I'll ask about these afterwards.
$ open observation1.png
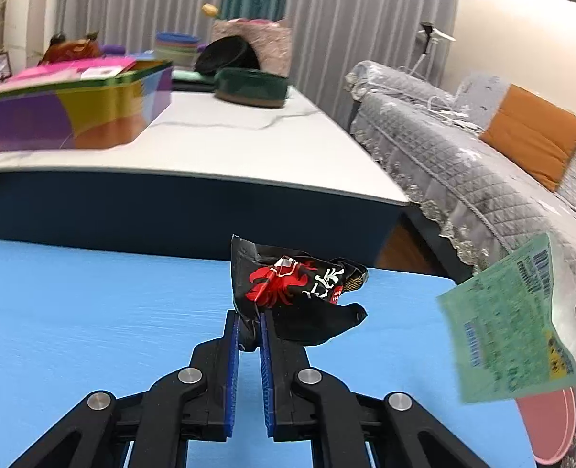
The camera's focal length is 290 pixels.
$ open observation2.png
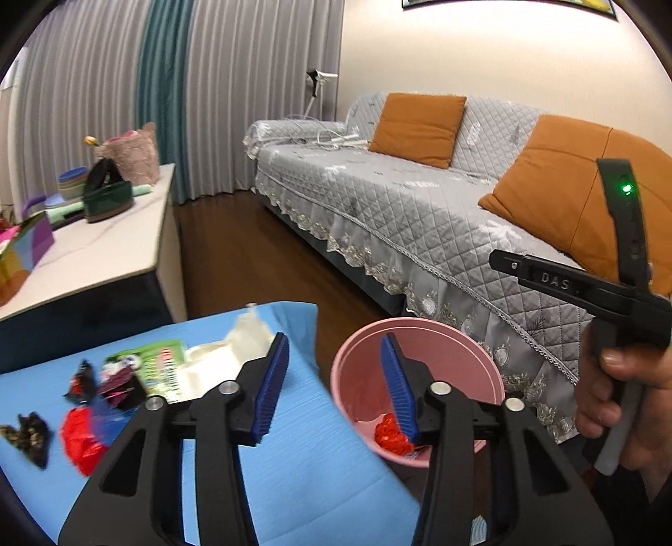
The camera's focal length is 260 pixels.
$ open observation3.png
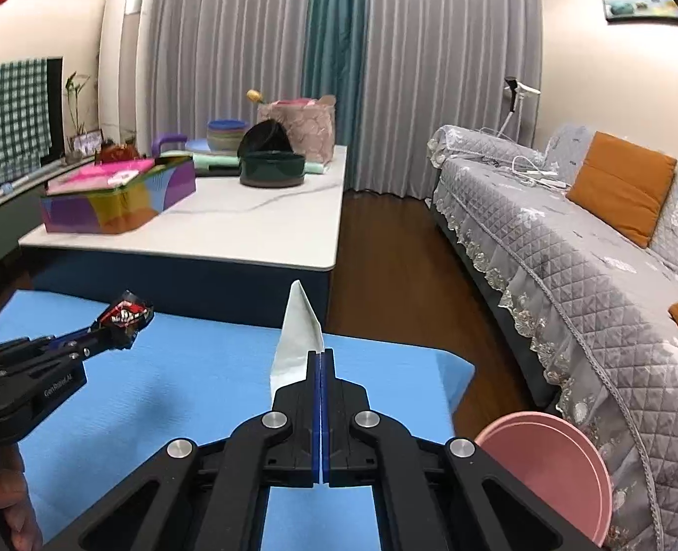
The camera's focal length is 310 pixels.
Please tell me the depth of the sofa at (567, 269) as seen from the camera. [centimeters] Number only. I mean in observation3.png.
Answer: 53.6
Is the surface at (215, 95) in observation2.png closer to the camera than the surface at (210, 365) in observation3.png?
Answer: No
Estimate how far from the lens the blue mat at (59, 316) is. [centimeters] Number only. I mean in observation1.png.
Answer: 19.2
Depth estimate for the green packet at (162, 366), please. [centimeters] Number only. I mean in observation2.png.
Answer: 23.4
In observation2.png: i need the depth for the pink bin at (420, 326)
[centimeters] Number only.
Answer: 41.0
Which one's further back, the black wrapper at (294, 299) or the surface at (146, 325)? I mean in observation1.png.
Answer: surface at (146, 325)
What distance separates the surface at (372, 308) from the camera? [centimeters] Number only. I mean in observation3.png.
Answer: 97.0
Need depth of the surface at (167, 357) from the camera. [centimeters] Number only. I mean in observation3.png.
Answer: 30.9
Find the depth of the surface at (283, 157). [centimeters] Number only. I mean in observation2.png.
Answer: 111.3
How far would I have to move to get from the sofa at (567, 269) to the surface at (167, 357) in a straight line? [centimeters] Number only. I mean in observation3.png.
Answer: 75.5
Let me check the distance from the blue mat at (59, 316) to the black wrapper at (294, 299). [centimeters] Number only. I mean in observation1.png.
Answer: 21.8
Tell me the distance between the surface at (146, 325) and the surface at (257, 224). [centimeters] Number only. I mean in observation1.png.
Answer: 13.7
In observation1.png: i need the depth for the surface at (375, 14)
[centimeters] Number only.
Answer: 162.3
